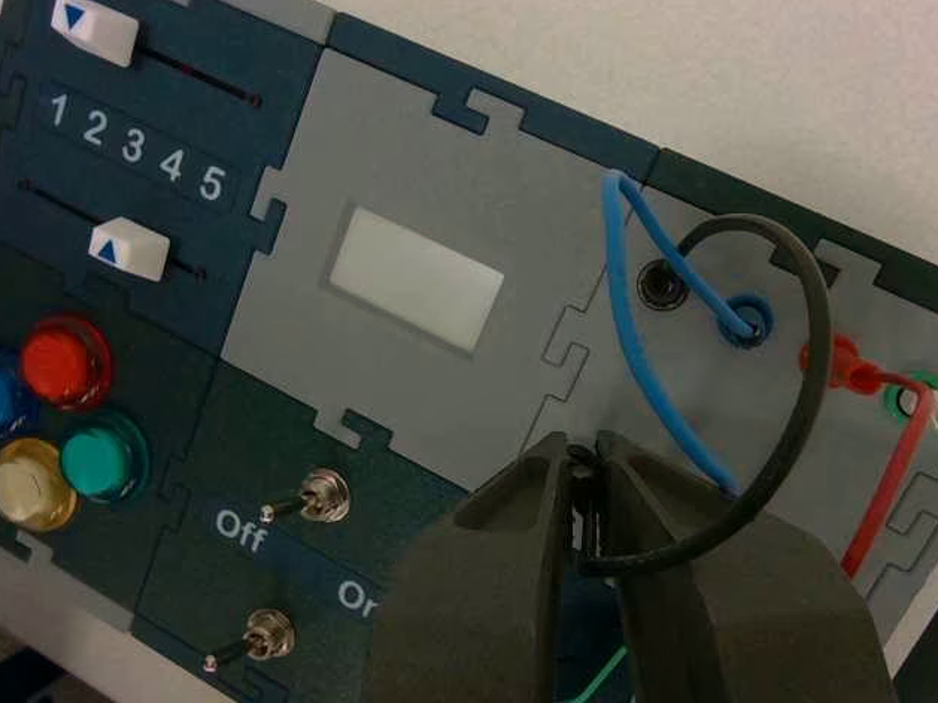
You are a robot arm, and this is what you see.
Operator: Tell me the width of the red button at x=66, y=358 in the real world. A rough figure will do.
Robot: 3 cm
